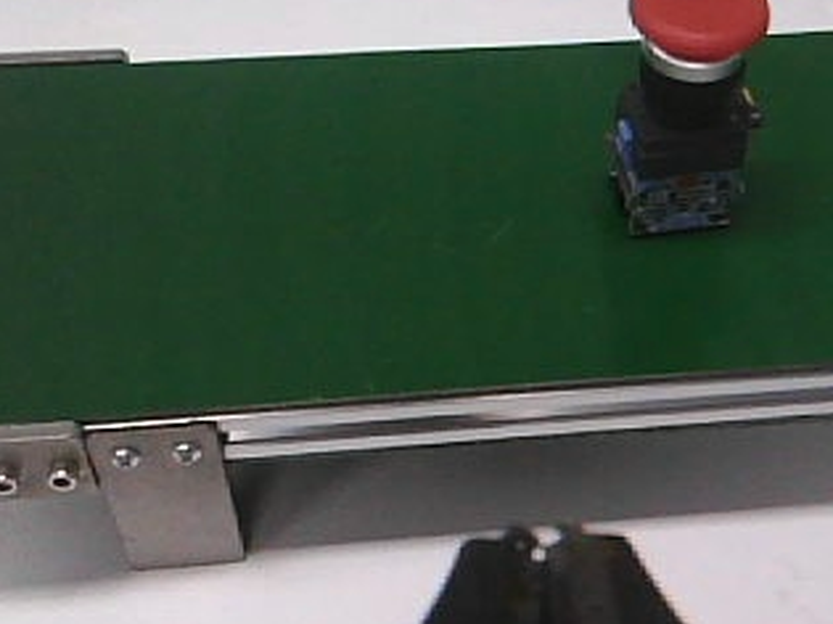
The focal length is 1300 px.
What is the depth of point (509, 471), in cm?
42.8
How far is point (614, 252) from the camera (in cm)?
39.2
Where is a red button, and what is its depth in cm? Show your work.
Location: (696, 14)
Edges: (630, 15), (770, 15)
Apparent size = 770 - 630 = 140 px
Physical size ≈ 3.8 cm
Distance = focal length · physical size / apparent size = 1300 · 3.8 / 140 = 35.3 cm
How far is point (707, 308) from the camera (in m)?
0.380
